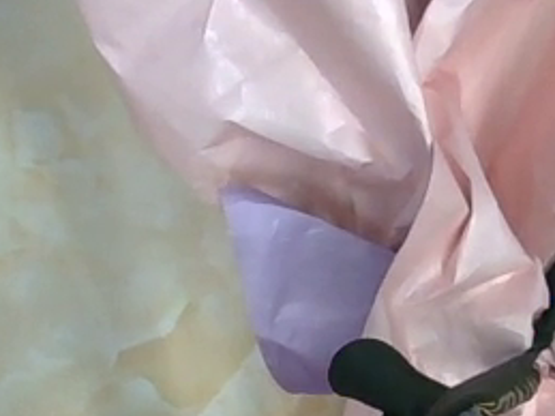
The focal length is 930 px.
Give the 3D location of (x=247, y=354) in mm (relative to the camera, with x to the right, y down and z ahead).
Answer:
(-9, 46, 294)

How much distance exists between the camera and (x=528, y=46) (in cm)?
21.1

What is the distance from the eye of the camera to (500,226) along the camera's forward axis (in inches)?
7.77

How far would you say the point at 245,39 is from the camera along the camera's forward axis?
0.20 m

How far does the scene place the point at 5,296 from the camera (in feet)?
0.95

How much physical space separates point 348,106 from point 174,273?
112mm

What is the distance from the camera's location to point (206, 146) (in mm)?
206

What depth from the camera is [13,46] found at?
0.954 ft

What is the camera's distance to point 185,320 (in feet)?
0.96

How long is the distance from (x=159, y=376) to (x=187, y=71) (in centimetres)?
12.3

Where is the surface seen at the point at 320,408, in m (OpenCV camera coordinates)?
(0.014, 0.064, 0.296)

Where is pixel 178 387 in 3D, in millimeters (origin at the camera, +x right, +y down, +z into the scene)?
(-30, 56, 293)

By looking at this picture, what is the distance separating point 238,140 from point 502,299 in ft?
0.22

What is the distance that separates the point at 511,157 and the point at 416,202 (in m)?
0.03

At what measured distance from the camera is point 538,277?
0.20 meters

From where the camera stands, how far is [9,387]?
0.29 meters

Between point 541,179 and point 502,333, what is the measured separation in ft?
0.12
